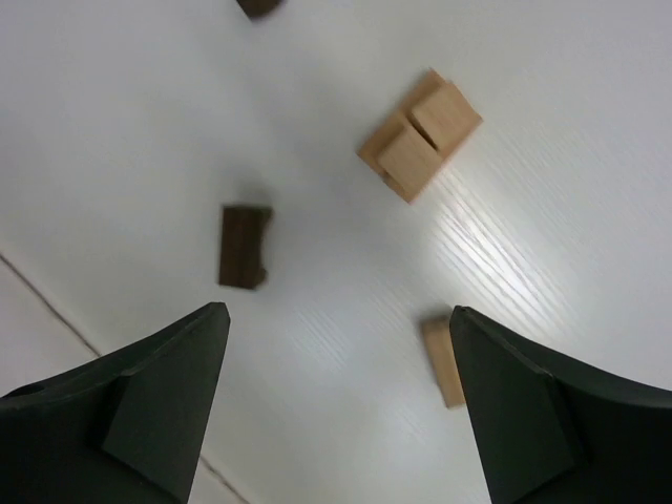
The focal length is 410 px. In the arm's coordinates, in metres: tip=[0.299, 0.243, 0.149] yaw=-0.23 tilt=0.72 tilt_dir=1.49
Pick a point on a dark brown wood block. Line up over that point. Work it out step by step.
Dark brown wood block: at (244, 223)
Going straight down, the gripper lands at: (366, 254)
Offset right in the image ≈ -0.084 m
Offset up in the image ≈ 0.025 m
Image right, in the arm's axes = (cos(yaw), sin(yaw)) = (cos(-0.23), sin(-0.23)) = (0.974, -0.228)
Image up, in the arm's axes = (-sin(yaw), cos(yaw)) = (0.228, 0.974)
Move = offset right × image right + offset up × image up = -0.084 × (0.974, -0.228) + 0.025 × (0.228, 0.974) = (-0.076, 0.044) m
Goal = tip + move = (0.299, 0.243) + (-0.076, 0.044) = (0.223, 0.287) m
Distance to move = √((-0.076)² + 0.044²) = 0.088 m
Already lined up (within 0.02 m)? 0.088 ≥ 0.02, so no
